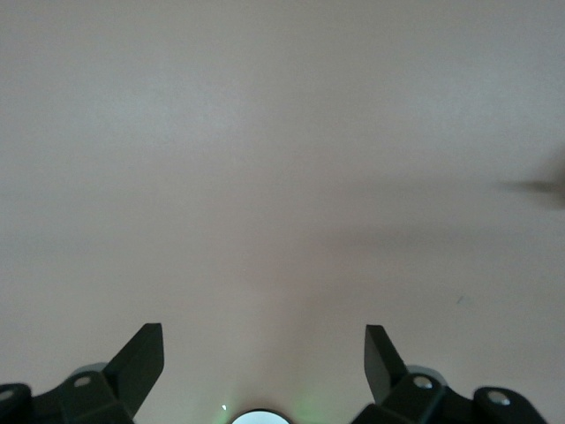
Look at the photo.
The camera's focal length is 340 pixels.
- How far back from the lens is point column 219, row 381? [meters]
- From where the picture was taken, point column 219, row 381 is about 0.695 meters away.
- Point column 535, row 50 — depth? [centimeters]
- Along the camera's viewing axis, point column 535, row 50 is 55.3 centimeters out.
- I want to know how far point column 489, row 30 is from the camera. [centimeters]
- The distance from the camera to point column 489, row 30 is 54.8 centimeters.
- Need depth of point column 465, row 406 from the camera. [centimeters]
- Point column 465, row 406 has a depth from the camera of 10.0 centimeters.
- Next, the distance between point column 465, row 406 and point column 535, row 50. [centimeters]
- In the real scene, point column 465, row 406 and point column 535, row 50 are separated by 66.1 centimeters, point to point.
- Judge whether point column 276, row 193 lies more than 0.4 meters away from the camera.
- Yes
